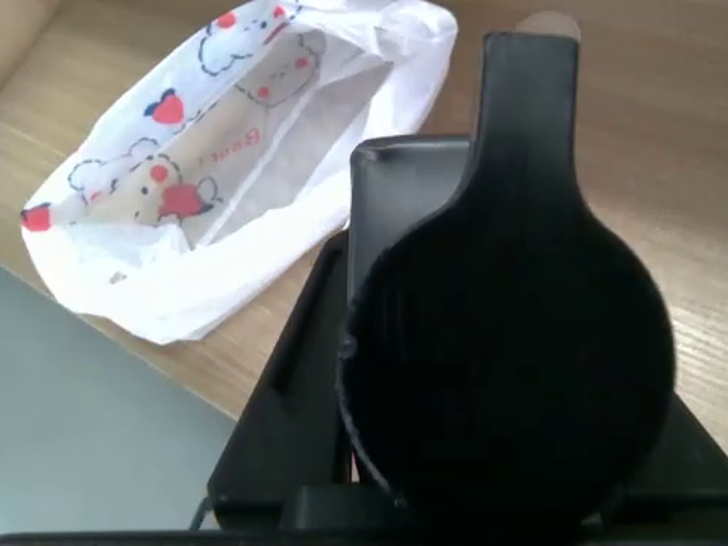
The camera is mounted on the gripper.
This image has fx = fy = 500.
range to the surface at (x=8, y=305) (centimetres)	147.6
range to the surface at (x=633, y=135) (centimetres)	36.4
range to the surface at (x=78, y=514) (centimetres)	118.9
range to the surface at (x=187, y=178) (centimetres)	48.2
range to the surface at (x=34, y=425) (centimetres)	131.1
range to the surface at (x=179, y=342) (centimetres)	42.2
